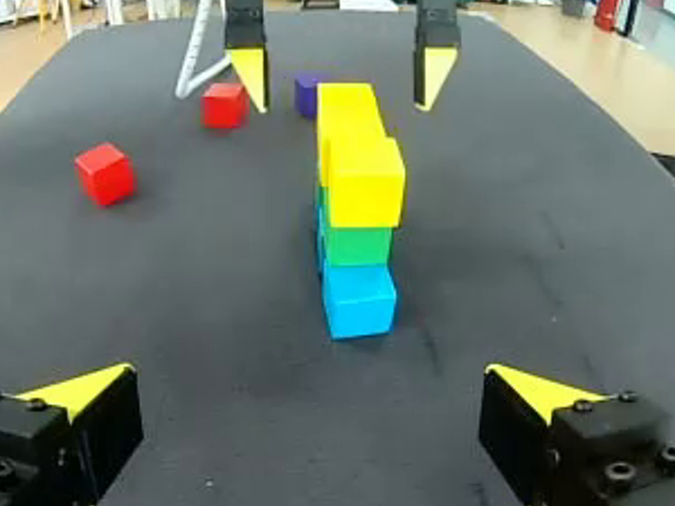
Q: From the camera's viewpoint, should the small red cube at pixel <226, 100> be moved right or left to close the sideways gap to the yellow cube at pixel <365, 167>?
A: right
Q: If the small red cube at pixel <226, 100> were moved to the other side of the blue cube at pixel <361, 295>, which way would it travel in the picture, left or right?
A: right
